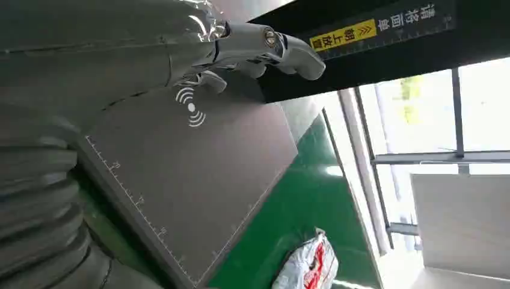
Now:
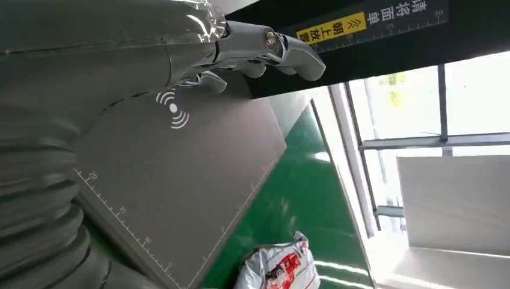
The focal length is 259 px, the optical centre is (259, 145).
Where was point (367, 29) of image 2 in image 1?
[377, 36]
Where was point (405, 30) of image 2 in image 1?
[414, 36]
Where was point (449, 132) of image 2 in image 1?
[465, 148]
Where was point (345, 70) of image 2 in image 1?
[354, 75]
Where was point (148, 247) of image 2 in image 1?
[163, 238]
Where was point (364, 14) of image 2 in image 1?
[374, 21]
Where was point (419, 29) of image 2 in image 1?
[428, 35]
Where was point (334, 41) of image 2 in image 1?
[345, 47]
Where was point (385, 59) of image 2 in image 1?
[395, 64]
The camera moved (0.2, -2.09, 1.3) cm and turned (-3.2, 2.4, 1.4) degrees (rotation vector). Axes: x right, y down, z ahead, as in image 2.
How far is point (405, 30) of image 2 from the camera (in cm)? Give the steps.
Match in image 1: (414, 36)
Lens distortion: small
With the camera's turn undone = (414, 36) rotated by (3.2, -2.4, -1.4) degrees = (400, 18)
Shift in y = 18 − 30 = -12 px
Pixels from centre = 18 − 145 = -127 px
Depth = (focal length × move down − pixels from centre × move ahead) ÷ shift = (259 × (-2.09) − (-127) × 1.3) ÷ (-12) = (-541.31 − (-165.1)) ÷ (-12) = -376.21 ÷ (-12) = 31.4 cm
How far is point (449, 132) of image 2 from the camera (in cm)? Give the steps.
Match in image 1: (465, 148)
Lens distortion: small
With the camera's turn undone = (465, 148) rotated by (3.2, -2.4, -1.4) degrees = (448, 129)
Shift in y = 129 − 132 = -3 px, too small to triangulate
Depth by eye ≈ 209.6 cm
